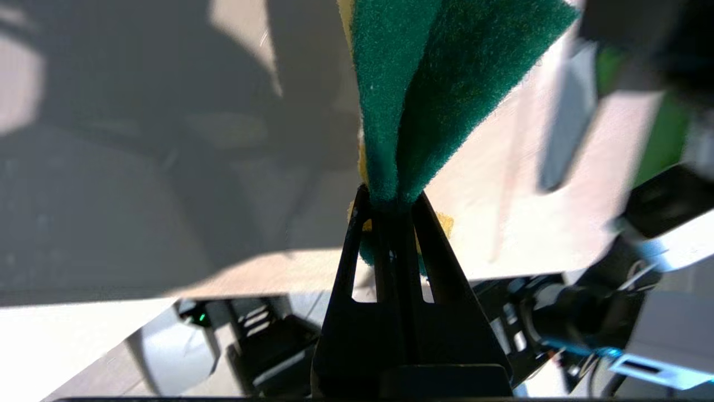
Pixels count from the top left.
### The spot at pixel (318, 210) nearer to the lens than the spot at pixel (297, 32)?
No.

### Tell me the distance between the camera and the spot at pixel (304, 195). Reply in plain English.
Somewhere near 0.323 metres.

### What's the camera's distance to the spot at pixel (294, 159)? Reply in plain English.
0.311 metres, roughly.

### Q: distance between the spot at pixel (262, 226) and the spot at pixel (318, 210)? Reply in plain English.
My estimate is 0.052 metres.

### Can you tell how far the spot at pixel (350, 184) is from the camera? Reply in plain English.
Around 0.329 metres.

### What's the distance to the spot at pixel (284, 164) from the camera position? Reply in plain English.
0.310 metres or so.

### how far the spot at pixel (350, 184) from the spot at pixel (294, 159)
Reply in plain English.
Approximately 0.055 metres.

